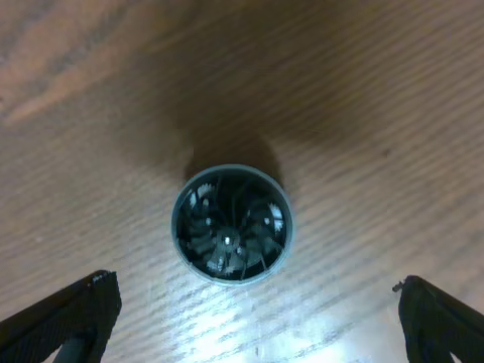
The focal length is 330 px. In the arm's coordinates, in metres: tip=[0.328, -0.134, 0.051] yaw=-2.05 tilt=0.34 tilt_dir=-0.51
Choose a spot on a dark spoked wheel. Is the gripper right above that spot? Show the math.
Dark spoked wheel: pixel (232, 223)
Spot straight below the gripper: (254, 257)
Error right in the image ≈ -0.008 m
Error up in the image ≈ 0.014 m
Image right, in the arm's axes = (cos(yaw), sin(yaw)) = (cos(-2.05), sin(-2.05)) = (-0.461, -0.887)
Image up, in the arm's axes = (-sin(yaw), cos(yaw)) = (0.887, -0.461)
Move = error right × image right + error up × image up = -0.008 × (-0.461, -0.887) + 0.014 × (0.887, -0.461) = (0.016, 0.001) m
Goal = tip + move = (0.328, -0.134) + (0.016, 0.001) = (0.344, -0.133) m
Distance to move = √(0.016² + 0.001²) = 0.016 m
Lined up (within 0.02 m)? 0.016 < 0.02, so yes
